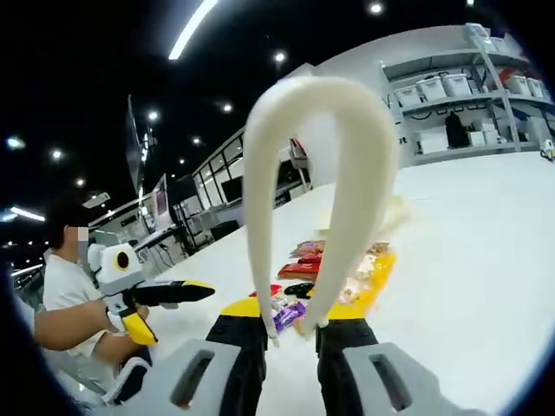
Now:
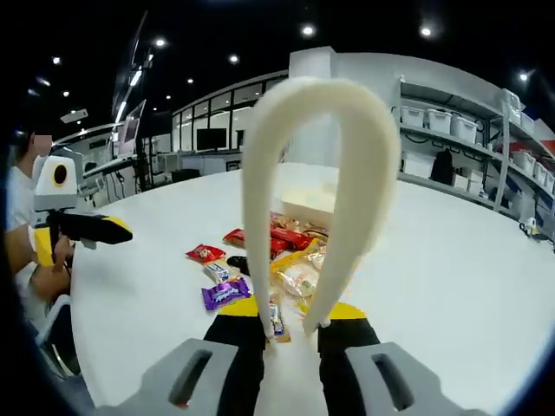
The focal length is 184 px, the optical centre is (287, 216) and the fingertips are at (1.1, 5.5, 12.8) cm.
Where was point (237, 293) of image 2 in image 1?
[297, 314]
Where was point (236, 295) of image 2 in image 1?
[296, 316]
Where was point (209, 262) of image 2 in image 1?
[270, 296]
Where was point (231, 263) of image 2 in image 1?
[287, 292]
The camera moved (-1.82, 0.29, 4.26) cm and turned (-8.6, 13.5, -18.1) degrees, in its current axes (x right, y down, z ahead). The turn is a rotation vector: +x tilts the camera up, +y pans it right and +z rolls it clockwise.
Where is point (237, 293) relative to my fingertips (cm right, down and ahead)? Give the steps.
Same point in image 1: (297, 314)
Lens distortion: too large to triangulate
Estimated depth ~ 14.8 cm
Right of the camera ~ -4.4 cm
Down from the camera ~ 6.8 cm
Offset = (right, down, depth) - fingertips = (-4.4, 6.8, 14.8) - (1.1, 5.5, 12.8) = (-5.5, 1.3, 2.0) cm
Between the fingers? no
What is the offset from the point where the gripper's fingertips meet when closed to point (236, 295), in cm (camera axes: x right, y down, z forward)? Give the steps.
Same point in image 1: (296, 316)
Lens distortion: too large to triangulate
Estimated depth ~ 14.6 cm
Right of the camera ~ -4.5 cm
Down from the camera ~ 7.0 cm
Offset = (right, down, depth) - fingertips = (-4.5, 7.0, 14.6) - (1.1, 5.5, 12.8) = (-5.6, 1.5, 1.8) cm
Between the fingers? no
